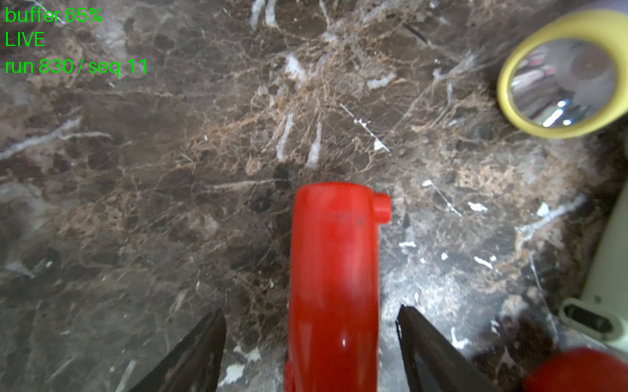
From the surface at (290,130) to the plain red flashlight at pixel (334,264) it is 6.9 cm.
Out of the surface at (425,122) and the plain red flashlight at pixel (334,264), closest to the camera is the plain red flashlight at pixel (334,264).
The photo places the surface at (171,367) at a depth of 6.3 cm.
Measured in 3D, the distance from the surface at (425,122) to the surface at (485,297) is 9.1 cm.
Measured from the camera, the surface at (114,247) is 11.0 cm away.
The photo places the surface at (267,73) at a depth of 11.6 cm.
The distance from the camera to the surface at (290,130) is 11.5 cm.
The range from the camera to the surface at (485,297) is 11.3 cm.
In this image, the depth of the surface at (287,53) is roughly 11.7 cm.
